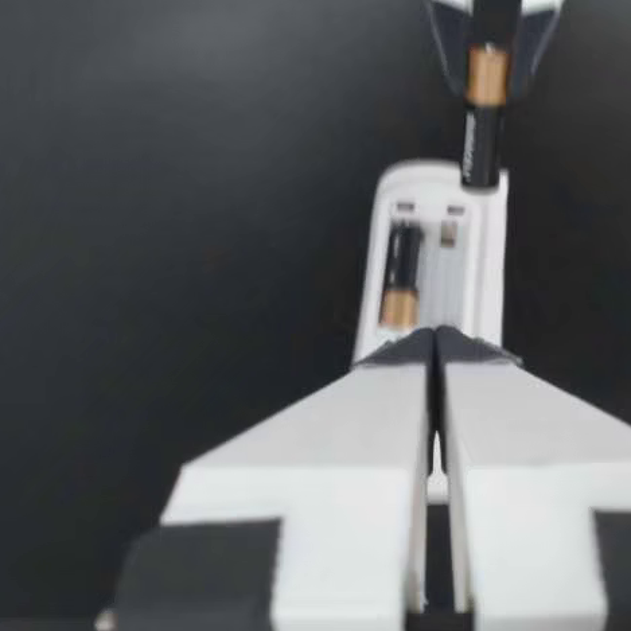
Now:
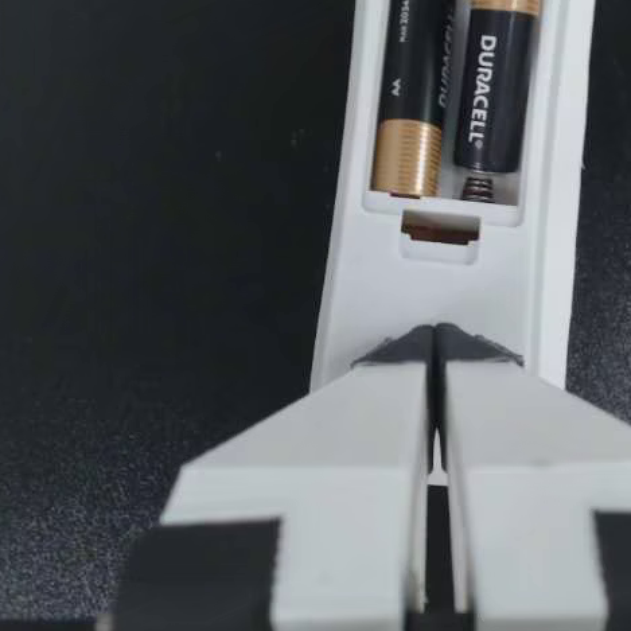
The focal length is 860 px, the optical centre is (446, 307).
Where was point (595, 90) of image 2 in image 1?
[508, 282]
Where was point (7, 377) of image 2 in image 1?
[150, 451]
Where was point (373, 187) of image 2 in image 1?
[379, 323]
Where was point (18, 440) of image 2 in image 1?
[153, 489]
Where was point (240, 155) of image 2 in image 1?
[300, 321]
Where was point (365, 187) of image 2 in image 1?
[375, 322]
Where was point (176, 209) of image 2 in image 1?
[261, 351]
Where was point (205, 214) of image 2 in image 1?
[278, 354]
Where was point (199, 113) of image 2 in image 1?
[277, 299]
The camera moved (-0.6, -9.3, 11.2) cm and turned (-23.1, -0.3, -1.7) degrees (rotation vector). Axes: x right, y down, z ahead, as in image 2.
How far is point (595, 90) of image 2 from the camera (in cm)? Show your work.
Same point in image 1: (508, 282)
Lens distortion: small
With the camera's turn undone = (508, 282) rotated by (23.1, 0.3, 1.7) degrees = (525, -88)
Parallax in y = -88 - 90 = -178 px
Pixels from centre = -88 - 307 = -395 px
Depth = (focal length * move down - pixels from centre * move ahead) / parallax = (860 * (-9.3) - (-395) * 11.2) / (-178) = (-7998 - (-4424)) / (-178) = -3574 / (-178) = 20.1 cm
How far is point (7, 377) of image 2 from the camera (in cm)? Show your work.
Same point in image 1: (150, 451)
Lens distortion: small
With the camera's turn undone = (150, 451) rotated by (23.1, 0.3, 1.7) degrees = (151, 90)
Parallax in y = 90 - 377 = -287 px
Pixels from centre = 90 - 307 = -217 px
Depth = (focal length * move down - pixels from centre * move ahead) / parallax = (860 * (-9.3) - (-217) * 11.2) / (-287) = (-7998 - (-2430.4)) / (-287) = -5567.6 / (-287) = 19.4 cm
